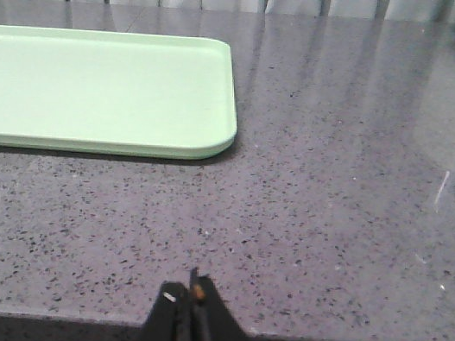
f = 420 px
[request] how far till the fingertips are even with the tray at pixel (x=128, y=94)
Give it in centimeters. Leave out the unit.
[reply] 28.0
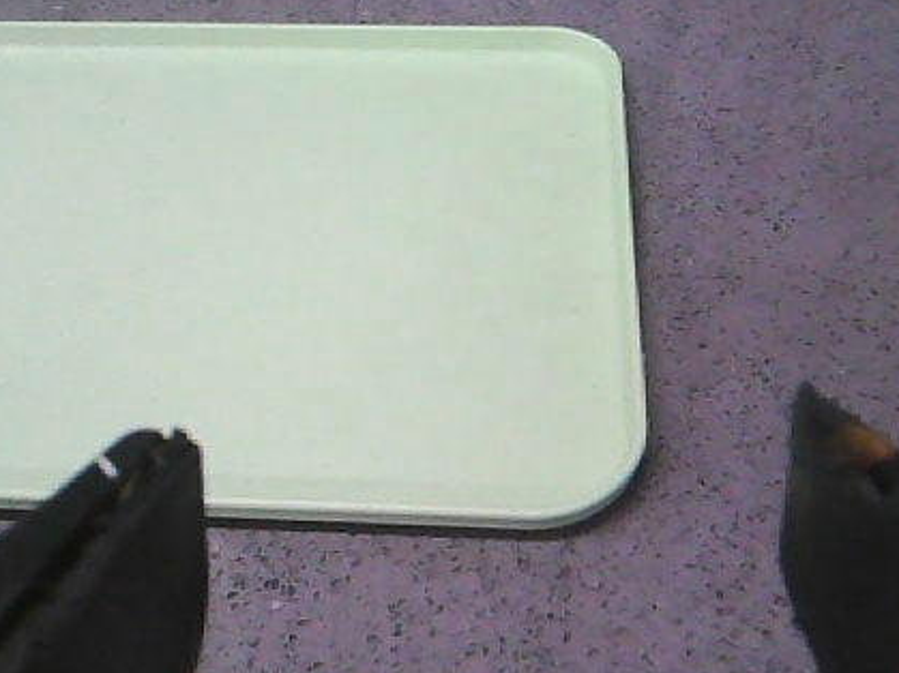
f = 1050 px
[request] how far till the fingertips are even with the tray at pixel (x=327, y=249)
Give it in centimeters. Leave out the unit.
[reply] 26.3
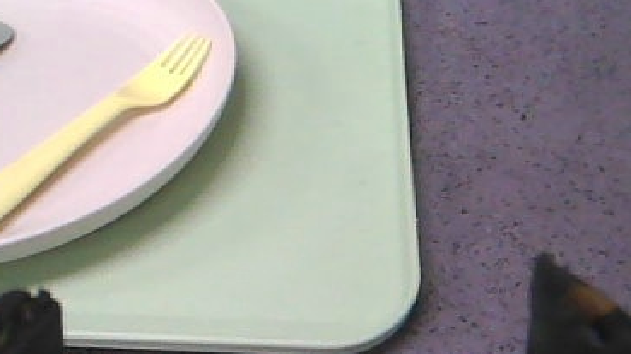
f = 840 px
[request] how far till the fingertips are even with the plate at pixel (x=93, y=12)
Give it in centimeters. Leave out the unit.
[reply] 35.2
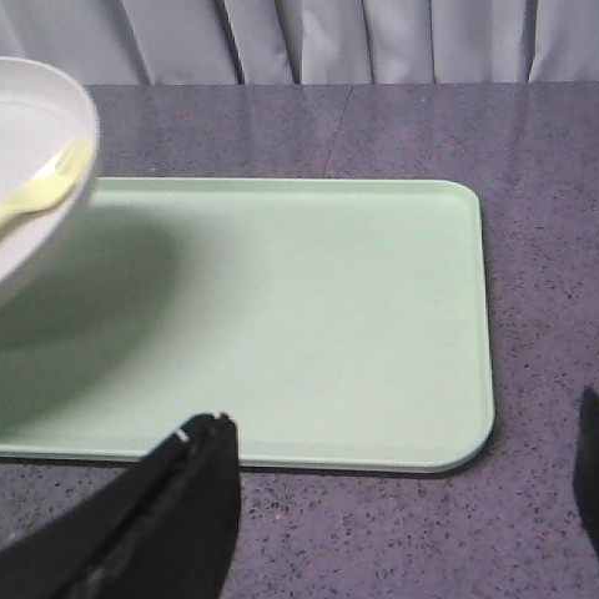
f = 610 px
[request] how far till the fingertips are even with the plate at pixel (x=43, y=106)
Give it in centimeters. Leave out the unit.
[reply] 31.1
